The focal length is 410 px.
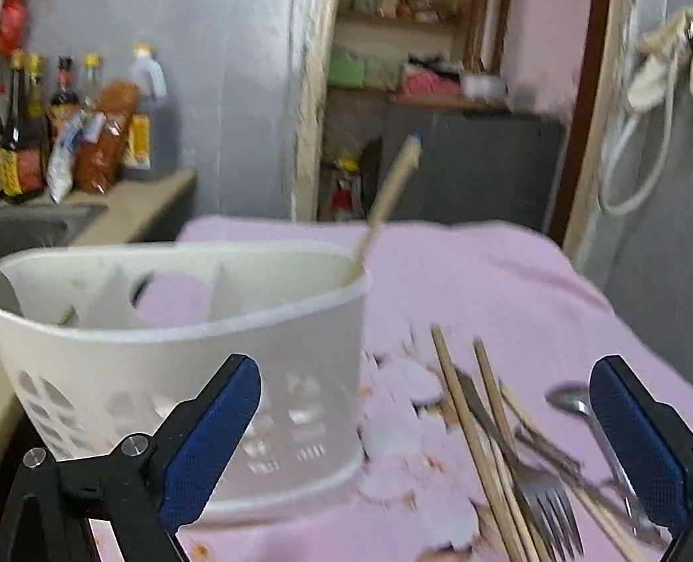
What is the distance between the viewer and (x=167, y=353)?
0.130 meters

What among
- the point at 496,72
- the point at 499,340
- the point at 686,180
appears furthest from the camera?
the point at 496,72

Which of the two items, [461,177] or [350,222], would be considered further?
[350,222]

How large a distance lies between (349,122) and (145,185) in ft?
5.090

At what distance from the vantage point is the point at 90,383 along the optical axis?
0.430 feet

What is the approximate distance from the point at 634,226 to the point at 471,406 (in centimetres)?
92.0

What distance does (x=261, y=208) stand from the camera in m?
0.835

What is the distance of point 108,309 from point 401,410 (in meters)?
0.192

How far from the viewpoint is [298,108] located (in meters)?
0.746

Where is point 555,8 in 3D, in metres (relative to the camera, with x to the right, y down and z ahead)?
(0.759, -1.044, 1.150)

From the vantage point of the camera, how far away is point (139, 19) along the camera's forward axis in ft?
2.008

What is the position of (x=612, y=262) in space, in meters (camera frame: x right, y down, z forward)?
(0.736, -0.039, 0.964)

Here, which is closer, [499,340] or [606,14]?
[499,340]

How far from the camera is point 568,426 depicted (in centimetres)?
24.8

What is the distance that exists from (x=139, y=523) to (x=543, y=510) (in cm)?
20.7

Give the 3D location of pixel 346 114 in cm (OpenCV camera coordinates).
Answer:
(-1.8, -85.8, 200.4)

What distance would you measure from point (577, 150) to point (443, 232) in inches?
26.75

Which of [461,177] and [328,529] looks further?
[461,177]

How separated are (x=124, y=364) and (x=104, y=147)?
2.101ft

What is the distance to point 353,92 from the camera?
193.2 cm

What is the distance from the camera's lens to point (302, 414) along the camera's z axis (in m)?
0.166

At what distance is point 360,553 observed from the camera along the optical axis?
0.572 ft

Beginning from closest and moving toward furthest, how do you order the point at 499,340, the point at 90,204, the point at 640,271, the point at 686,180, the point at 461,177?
1. the point at 499,340
2. the point at 90,204
3. the point at 686,180
4. the point at 640,271
5. the point at 461,177
